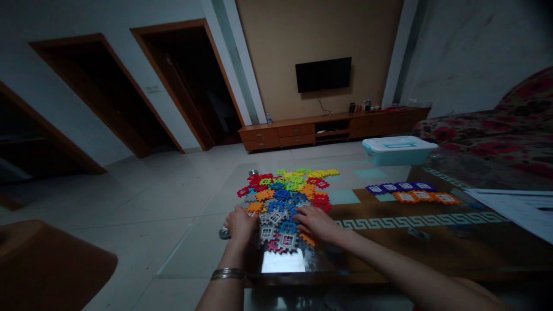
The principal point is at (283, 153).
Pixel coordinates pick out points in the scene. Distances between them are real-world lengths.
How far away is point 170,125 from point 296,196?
2.831 m

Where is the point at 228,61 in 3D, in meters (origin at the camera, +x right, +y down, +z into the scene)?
(-0.661, -1.454, 1.636)

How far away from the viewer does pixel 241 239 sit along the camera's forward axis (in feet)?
1.022

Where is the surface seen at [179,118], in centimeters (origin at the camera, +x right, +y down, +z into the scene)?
(-169.3, -74.3, 223.5)

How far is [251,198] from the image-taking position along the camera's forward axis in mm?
529

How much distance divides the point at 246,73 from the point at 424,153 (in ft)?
6.850

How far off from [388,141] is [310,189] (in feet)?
1.743

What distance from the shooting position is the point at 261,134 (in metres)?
1.877

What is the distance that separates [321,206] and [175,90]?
104.57 inches

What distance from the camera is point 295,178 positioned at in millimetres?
621

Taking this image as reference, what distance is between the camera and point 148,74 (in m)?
1.841

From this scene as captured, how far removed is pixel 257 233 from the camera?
377 millimetres

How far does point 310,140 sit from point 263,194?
160.0 cm

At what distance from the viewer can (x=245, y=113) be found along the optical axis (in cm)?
208.0

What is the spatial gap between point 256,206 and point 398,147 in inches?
27.52

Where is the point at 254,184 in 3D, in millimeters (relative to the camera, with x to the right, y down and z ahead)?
(-130, 189, 618)

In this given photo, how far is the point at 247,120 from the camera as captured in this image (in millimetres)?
2155

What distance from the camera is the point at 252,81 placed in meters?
1.823
